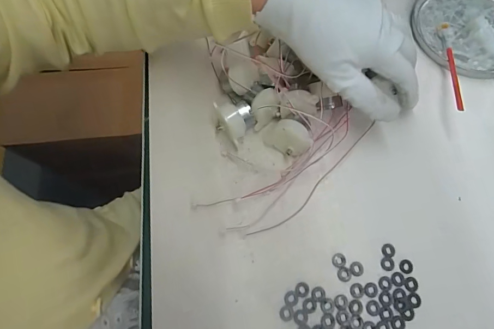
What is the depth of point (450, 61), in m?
0.345
